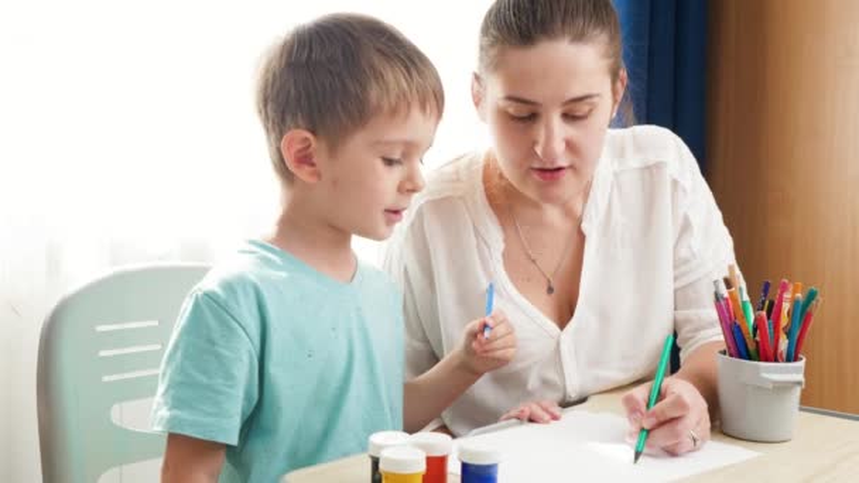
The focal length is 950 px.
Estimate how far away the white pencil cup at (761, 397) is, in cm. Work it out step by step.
Edge pixels: (760, 361), (760, 442)
Physical size parallel to the image plane ≈ 8.8 cm
Size in the image = 442 − 361 = 81 px
Distance from the camera = focal length × physical size ÷ size in the image = 950 × 8.8 ÷ 81 = 103.2 cm
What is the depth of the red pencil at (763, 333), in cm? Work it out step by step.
Edge pixels: (759, 311), (767, 361)
Physical size parallel to the image plane ≈ 5.6 cm
Size in the image = √((767 − 759)² + (361 − 311)²) = 51 px
Distance from the camera = focal length × physical size ÷ size in the image = 950 × 5.6 ÷ 51 = 104.3 cm
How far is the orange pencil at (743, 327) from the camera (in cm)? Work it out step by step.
Edge pixels: (731, 288), (753, 359)
Physical size parallel to the image plane ≈ 8.3 cm
Size in the image = √((753 − 731)² + (359 − 288)²) = 74 px
Distance from the camera = focal length × physical size ÷ size in the image = 950 × 8.3 ÷ 74 = 106.6 cm
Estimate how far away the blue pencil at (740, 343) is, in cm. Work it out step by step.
Edge pixels: (734, 322), (745, 359)
Physical size parallel to the image plane ≈ 4.4 cm
Size in the image = √((745 − 734)² + (359 − 322)²) = 39 px
Distance from the camera = focal length × physical size ÷ size in the image = 950 × 4.4 ÷ 39 = 107.2 cm
